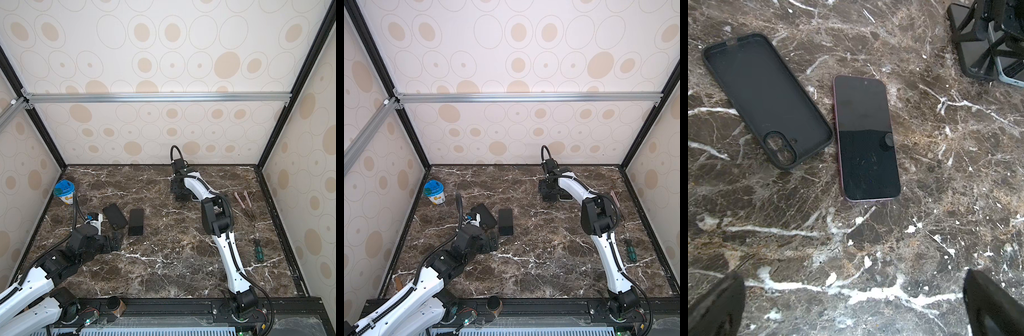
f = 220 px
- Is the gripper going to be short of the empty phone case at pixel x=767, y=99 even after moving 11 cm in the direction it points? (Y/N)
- Y
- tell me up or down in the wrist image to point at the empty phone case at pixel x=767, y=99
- up
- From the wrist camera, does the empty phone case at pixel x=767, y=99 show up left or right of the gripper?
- left
